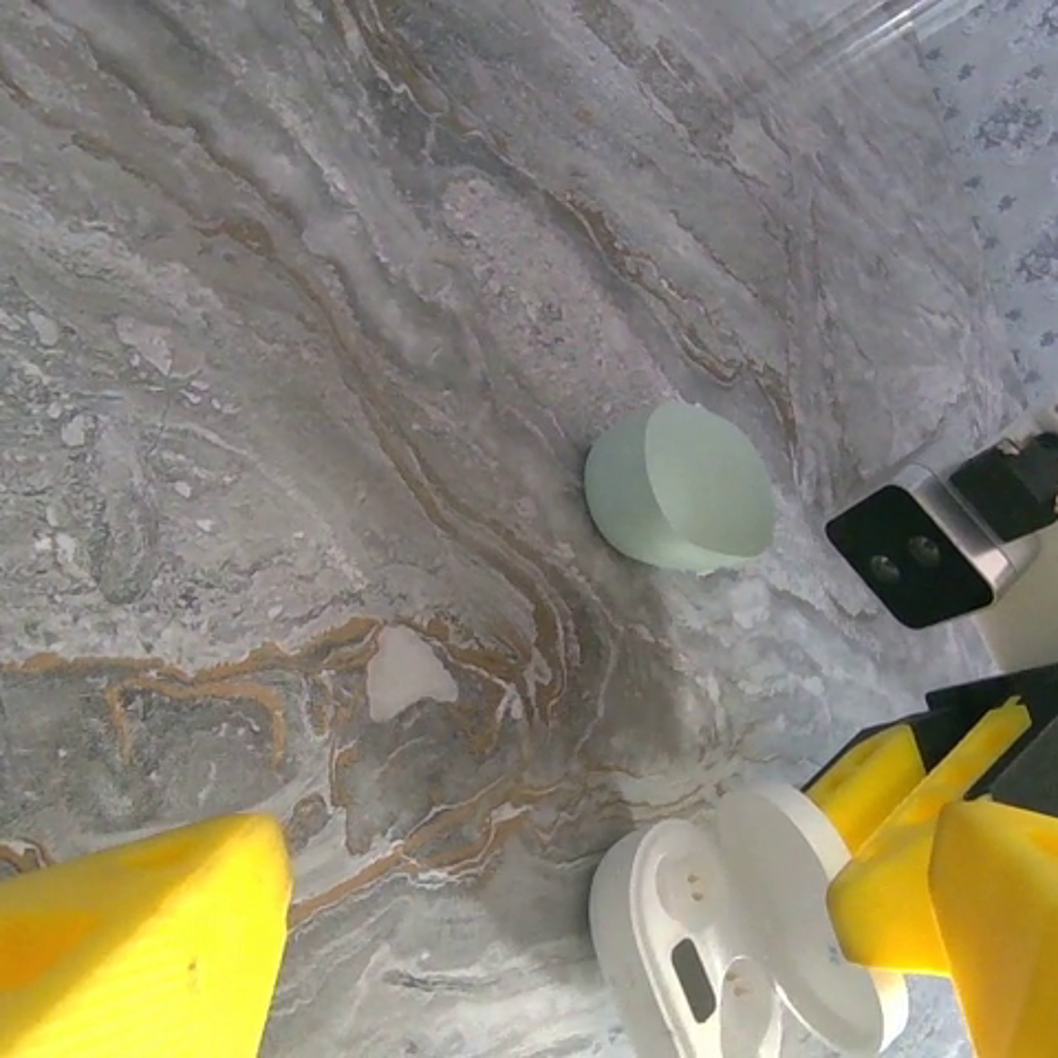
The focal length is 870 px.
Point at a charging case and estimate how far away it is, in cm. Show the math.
Pixel: (710, 924)
Edge pixels: (616, 1000), (828, 913)
Apparent size = sqrt((828 - 616)^2 + (1000 - 913)^2) = 229 px
True size ≈ 4.7 cm
Depth = focal length * true size / apparent size = 870 * 4.7 / 229 = 17.9 cm
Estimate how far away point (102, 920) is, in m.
0.068
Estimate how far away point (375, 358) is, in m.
0.184
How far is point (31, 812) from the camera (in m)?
0.119
